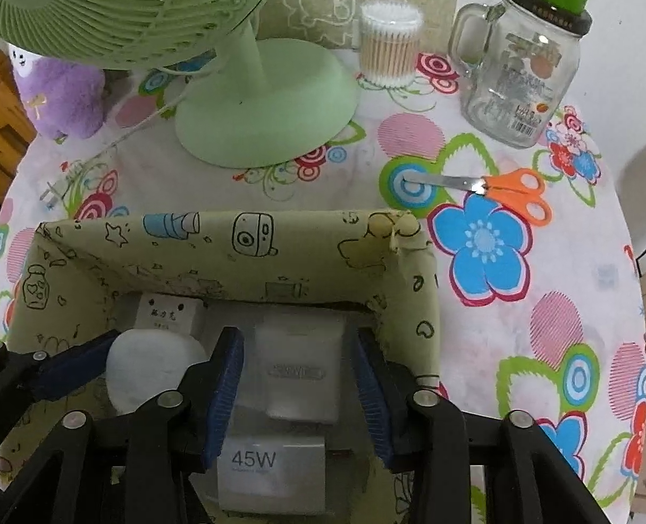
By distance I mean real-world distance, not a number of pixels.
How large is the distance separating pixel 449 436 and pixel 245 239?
0.095 meters

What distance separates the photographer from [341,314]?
6.91 inches

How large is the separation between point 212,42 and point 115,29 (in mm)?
56

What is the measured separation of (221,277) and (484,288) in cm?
16.6

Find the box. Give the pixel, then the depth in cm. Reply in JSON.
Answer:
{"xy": [246, 257], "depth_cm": 13.1}

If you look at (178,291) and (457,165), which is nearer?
(178,291)

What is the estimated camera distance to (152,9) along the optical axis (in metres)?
0.089

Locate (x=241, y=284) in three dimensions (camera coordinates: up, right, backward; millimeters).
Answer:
(-12, -40, -159)

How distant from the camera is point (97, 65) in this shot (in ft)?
0.416

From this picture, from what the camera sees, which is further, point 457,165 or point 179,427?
point 457,165

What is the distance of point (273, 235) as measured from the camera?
118mm

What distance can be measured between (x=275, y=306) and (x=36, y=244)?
0.145m

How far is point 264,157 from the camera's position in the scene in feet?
0.807

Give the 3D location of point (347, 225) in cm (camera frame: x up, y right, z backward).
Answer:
(1.3, 0.9, -11.4)

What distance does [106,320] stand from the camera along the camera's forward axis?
0.179m

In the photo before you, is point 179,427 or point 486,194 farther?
point 486,194

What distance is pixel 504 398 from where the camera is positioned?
0.574 ft

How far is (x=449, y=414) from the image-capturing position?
0.233 feet
